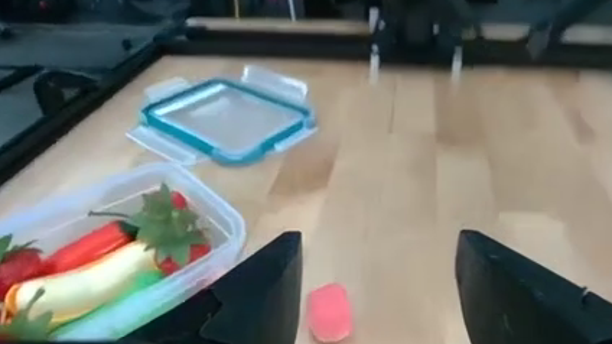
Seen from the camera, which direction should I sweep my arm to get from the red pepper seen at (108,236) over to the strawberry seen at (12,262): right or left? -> left
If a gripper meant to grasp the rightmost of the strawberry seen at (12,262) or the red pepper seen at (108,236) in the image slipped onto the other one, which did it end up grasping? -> the strawberry
